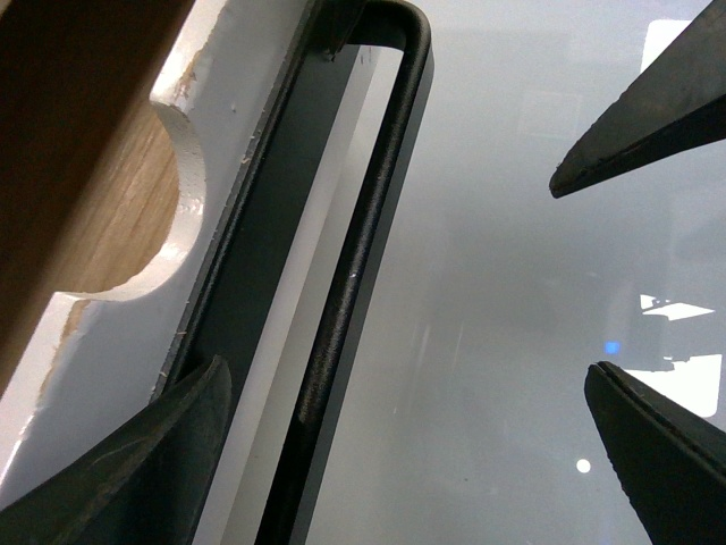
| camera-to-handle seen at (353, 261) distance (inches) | 4.0 |
